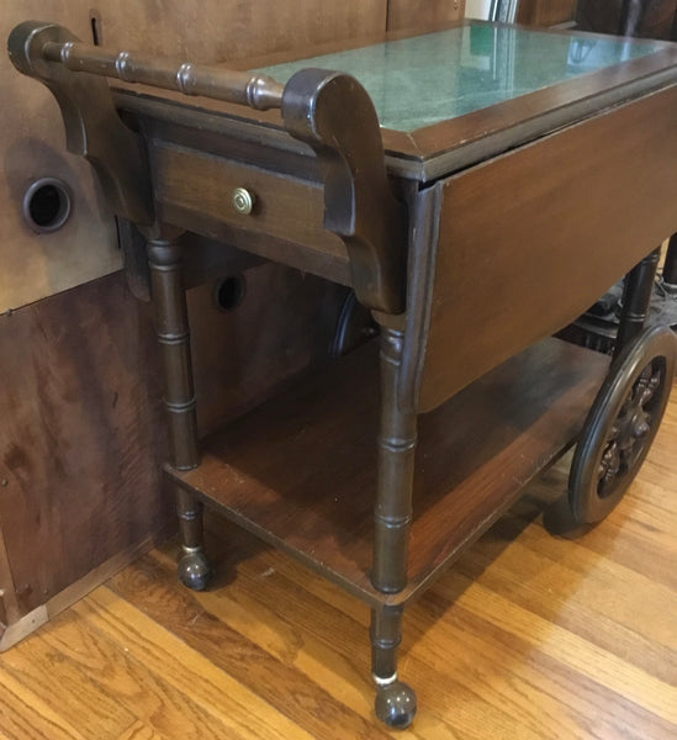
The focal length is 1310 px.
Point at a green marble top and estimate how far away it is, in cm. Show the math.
Pixel: (465, 70)
Edges: (262, 70), (661, 45)
Apparent size = sqrt((661 - 262)**2 + (70 - 45)**2) = 400 px
Real size ~ 52.0 cm
Distance = focal length * real size / apparent size = 1310 * 52.0 / 400 = 170.3 cm
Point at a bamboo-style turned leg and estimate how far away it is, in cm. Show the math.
Pixel: (392, 534)
Edges: (389, 723), (392, 331)
Apparent size = sqrt((392 - 389)**2 + (723 - 331)**2) = 392 px
Real size ~ 47.8 cm
Distance = focal length * real size / apparent size = 1310 * 47.8 / 392 = 159.7 cm
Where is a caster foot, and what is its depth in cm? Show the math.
Pixel: (396, 704)
Edges: (392, 682), (400, 729)
Apparent size = sqrt((400 - 392)**2 + (729 - 682)**2) = 48 px
Real size ~ 6.2 cm
Distance = focal length * real size / apparent size = 1310 * 6.2 / 48 = 169.2 cm
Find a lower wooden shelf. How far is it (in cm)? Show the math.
Pixel: (336, 461)
Edges: (210, 506), (587, 410)
Apparent size = sqrt((587 - 210)**2 + (506 - 410)**2) = 389 px
Real size ~ 56.2 cm
Distance = focal length * real size / apparent size = 1310 * 56.2 / 389 = 189.3 cm
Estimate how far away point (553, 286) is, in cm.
159.4
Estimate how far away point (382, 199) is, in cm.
134.8
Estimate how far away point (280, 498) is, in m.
1.797
